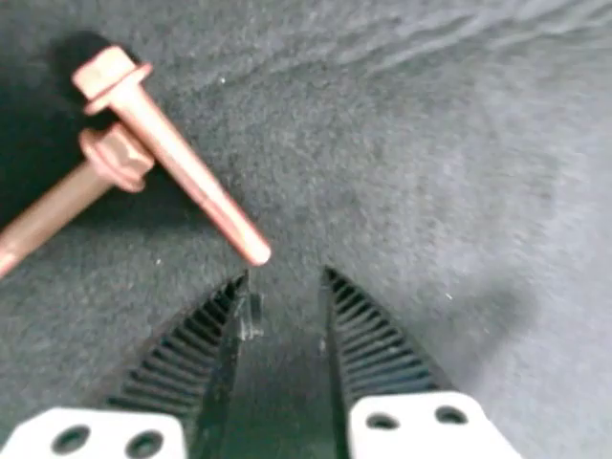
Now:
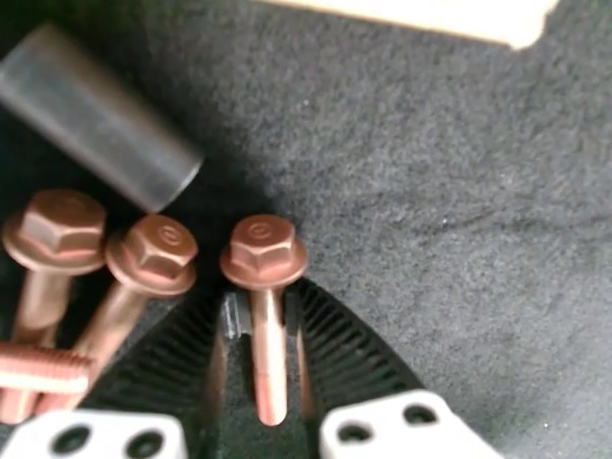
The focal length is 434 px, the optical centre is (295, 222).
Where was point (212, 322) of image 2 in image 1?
on the gripper
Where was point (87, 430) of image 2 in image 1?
on the gripper
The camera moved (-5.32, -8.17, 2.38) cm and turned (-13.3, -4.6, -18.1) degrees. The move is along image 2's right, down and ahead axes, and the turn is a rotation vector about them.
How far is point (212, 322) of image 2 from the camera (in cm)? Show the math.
Match in image 1: it moves with the camera, so can't triangulate
Depth ≈ 10.5 cm
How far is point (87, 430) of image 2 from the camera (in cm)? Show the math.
Match in image 1: it moves with the camera, so can't triangulate
Depth ≈ 7.3 cm
